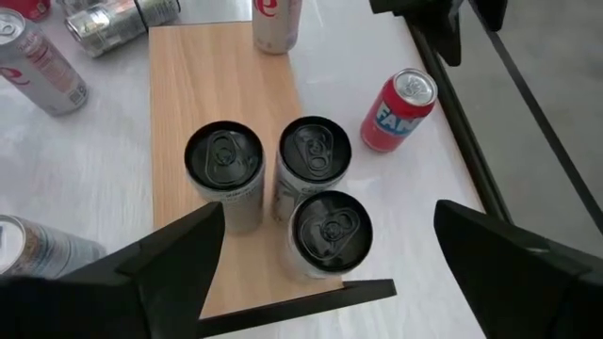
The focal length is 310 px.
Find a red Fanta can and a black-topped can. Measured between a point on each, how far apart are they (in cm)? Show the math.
Red Fanta can: at (405, 102), depth ≈ 35.3 cm
Black-topped can: at (224, 161), depth ≈ 21.4 cm
Gap across the image ≈ 18.9 cm
Depth gap = 35.3 − 21.4 = 13.9 cm
Distance = √(gap across the image² + depth gap²) = √(18.9² + 13.9²) = 23.5 cm
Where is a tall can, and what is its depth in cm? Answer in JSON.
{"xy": [36, 69], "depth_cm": 34.5}
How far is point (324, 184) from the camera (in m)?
0.22
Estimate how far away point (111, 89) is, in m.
0.45
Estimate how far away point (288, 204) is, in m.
0.27
